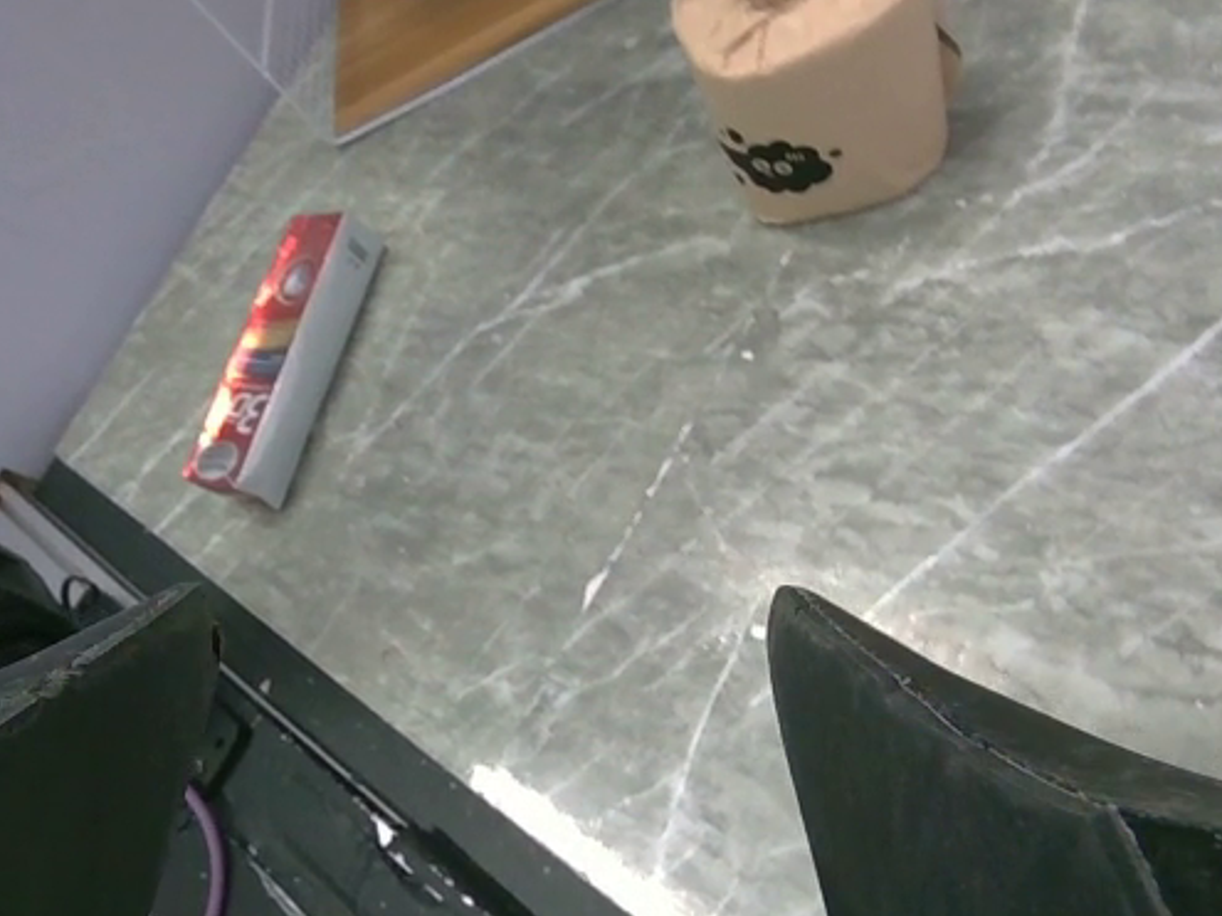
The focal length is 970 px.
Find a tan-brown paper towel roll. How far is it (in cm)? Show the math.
Position in the image: (808, 8)
Edge pixels: (705, 97), (939, 12)
Size in pixels = √((939 - 705)² + (97 - 12)²) = 249 px
Real size ≈ 10.2 cm
Depth = focal length × real size / size in pixels = 970 × 10.2 / 249 = 39.7 cm
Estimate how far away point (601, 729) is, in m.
0.45
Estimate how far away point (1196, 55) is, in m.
0.43
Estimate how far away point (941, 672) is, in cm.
10.5
